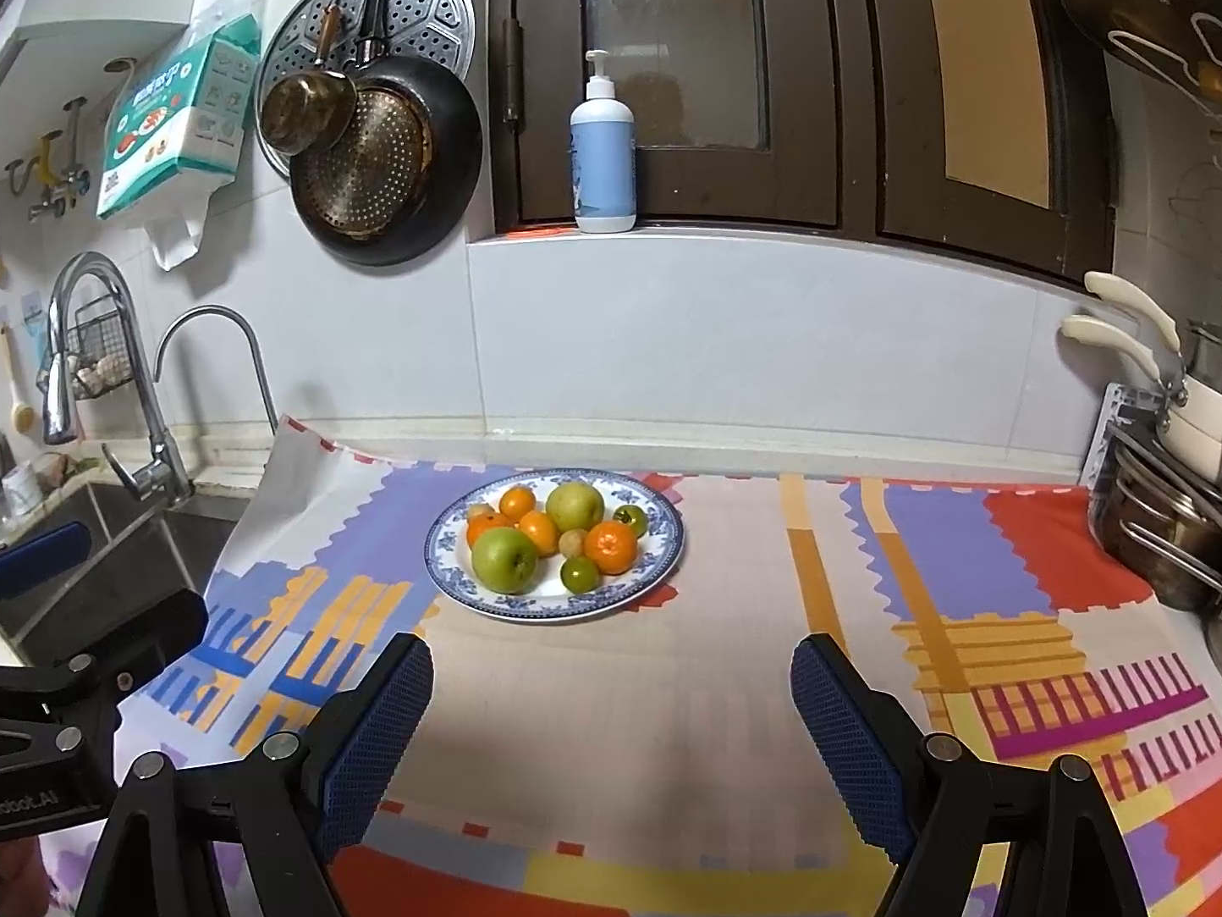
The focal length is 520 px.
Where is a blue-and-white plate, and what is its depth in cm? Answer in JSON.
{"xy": [545, 602], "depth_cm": 36.5}
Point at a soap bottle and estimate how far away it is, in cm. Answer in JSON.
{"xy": [602, 124], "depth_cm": 38.3}
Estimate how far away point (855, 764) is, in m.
0.076
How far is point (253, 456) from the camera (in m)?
0.606
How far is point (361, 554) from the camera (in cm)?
43.3
